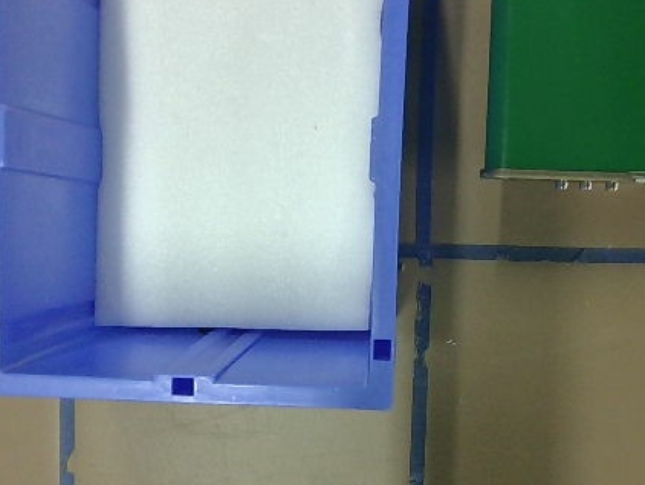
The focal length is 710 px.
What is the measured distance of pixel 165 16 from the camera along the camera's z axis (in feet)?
1.458

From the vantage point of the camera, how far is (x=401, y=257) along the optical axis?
46.9 cm

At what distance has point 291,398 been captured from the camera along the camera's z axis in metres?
0.340

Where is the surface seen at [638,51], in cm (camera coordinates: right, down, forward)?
(17.3, -10.5, 38.0)

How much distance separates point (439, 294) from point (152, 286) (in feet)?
0.604

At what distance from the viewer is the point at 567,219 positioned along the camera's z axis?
45.6 centimetres

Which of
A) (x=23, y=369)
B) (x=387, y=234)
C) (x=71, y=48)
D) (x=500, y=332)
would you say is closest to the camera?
(x=387, y=234)

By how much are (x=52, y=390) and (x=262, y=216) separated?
0.157 meters

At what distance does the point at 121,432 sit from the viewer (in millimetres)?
493

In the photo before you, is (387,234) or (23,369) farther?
(23,369)

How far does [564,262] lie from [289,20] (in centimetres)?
23.3

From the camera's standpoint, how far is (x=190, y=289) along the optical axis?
1.464 ft

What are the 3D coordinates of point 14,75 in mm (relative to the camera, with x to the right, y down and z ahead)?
(-150, -81, 363)

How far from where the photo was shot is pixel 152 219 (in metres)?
0.447

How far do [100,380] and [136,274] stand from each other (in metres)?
0.109

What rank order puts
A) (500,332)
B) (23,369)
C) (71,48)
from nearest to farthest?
(23,369)
(71,48)
(500,332)

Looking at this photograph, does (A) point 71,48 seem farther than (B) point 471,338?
No

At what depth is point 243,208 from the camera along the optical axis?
0.442 meters

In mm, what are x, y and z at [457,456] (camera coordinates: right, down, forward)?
(92, 146, 470)

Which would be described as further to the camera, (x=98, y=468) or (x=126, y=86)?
(x=98, y=468)

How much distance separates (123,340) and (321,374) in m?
0.137

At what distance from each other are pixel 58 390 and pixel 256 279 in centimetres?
13.5

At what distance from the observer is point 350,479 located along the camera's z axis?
0.478m
